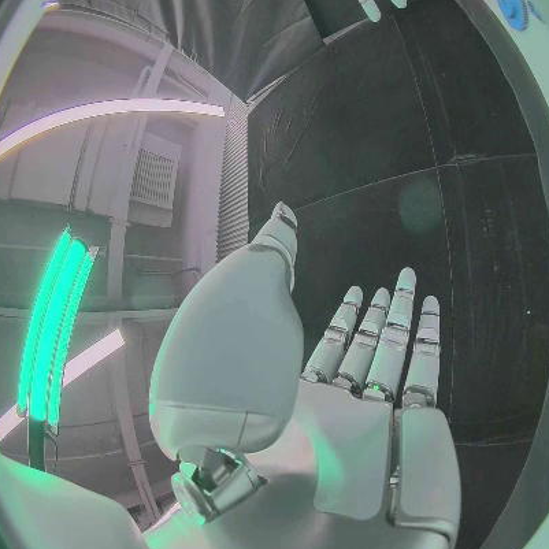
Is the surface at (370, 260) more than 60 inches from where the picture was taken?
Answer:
no
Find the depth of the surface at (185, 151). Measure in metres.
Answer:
approx. 2.020 metres
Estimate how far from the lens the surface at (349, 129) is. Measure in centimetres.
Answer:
approx. 66.2 centimetres
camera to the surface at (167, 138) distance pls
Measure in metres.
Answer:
approx. 1.838 metres
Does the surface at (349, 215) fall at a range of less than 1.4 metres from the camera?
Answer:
yes
